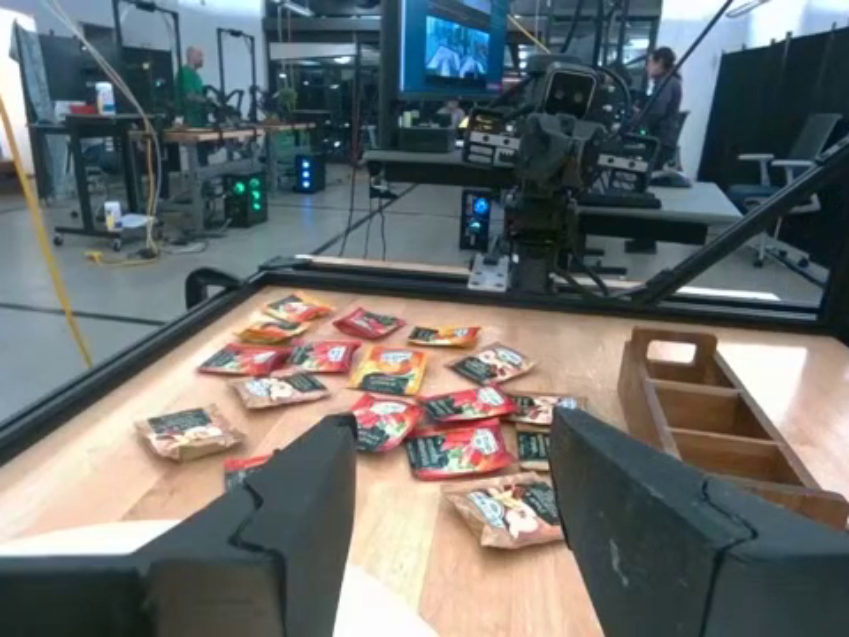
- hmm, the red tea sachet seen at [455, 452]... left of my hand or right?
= right
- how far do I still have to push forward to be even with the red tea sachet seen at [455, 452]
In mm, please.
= 266
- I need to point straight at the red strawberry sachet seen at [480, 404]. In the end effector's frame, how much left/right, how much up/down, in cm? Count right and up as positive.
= (5.9, -17.0)
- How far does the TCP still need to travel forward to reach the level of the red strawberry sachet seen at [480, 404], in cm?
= 33.0
